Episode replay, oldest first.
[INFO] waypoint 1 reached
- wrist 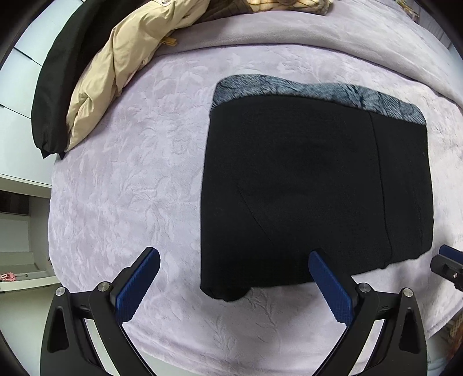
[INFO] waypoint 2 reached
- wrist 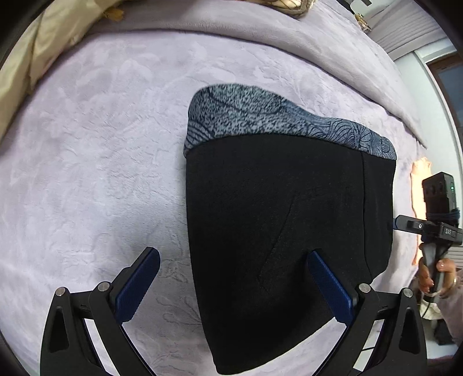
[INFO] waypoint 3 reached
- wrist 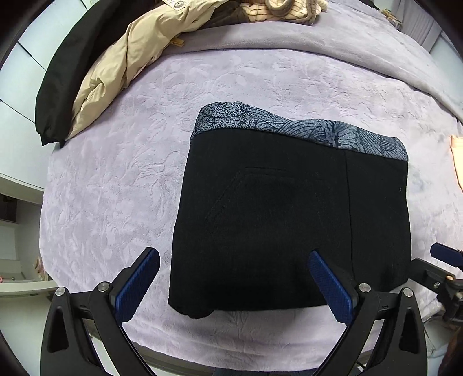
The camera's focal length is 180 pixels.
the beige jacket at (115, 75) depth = 21.9 cm
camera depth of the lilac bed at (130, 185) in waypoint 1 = 23.5 cm
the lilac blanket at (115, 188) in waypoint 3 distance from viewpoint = 23.8 cm
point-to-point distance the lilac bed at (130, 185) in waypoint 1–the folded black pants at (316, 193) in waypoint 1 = 24.3 cm
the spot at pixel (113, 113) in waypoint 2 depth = 12.6 cm
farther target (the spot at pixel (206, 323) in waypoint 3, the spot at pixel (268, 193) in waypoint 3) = the spot at pixel (206, 323) in waypoint 3
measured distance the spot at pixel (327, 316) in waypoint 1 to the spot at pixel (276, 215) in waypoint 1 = 16.0 cm
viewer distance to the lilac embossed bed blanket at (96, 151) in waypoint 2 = 12.2 cm
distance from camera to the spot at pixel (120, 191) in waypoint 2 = 13.0 cm
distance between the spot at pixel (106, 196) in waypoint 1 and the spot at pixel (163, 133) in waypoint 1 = 14.6 cm
